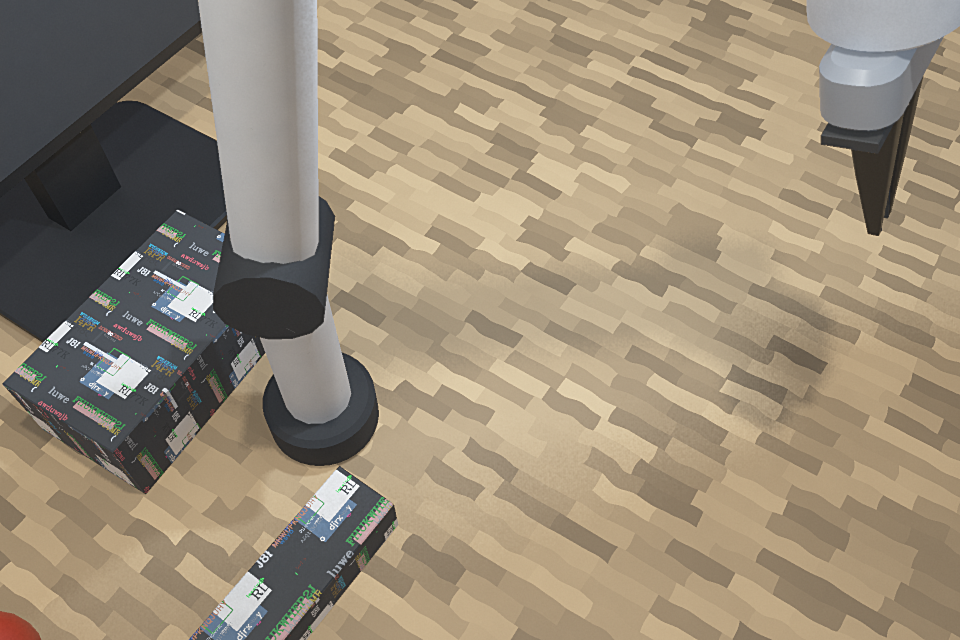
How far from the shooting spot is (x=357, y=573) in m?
0.568

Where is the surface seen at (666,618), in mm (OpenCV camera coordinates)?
(114, 183, 556)

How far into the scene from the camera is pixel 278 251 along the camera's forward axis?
43.9 centimetres

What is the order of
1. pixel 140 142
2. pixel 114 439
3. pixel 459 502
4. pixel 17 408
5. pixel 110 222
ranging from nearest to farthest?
1. pixel 114 439
2. pixel 459 502
3. pixel 17 408
4. pixel 110 222
5. pixel 140 142

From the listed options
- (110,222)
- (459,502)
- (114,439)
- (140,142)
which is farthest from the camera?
(140,142)

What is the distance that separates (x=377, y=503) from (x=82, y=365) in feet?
0.688

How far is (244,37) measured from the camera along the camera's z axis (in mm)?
332

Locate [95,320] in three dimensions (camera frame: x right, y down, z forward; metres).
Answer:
(-0.254, 0.000, 0.598)

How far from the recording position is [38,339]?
66.5 centimetres

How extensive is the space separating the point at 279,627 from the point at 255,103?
30.7 centimetres

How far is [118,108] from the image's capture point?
0.788 meters

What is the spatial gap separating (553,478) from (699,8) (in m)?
0.515

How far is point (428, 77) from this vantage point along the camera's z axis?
2.700 feet

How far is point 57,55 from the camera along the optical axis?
61.4 centimetres

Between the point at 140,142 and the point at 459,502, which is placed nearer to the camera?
the point at 459,502

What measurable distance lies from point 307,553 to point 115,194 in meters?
0.363

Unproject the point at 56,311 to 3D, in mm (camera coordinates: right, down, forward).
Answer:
(-313, -6, 670)

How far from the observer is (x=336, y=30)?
0.859 metres

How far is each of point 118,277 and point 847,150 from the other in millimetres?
592

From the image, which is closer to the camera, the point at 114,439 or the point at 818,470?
the point at 114,439

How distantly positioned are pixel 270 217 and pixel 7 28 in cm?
28.9

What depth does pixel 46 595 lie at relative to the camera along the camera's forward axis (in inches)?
22.23
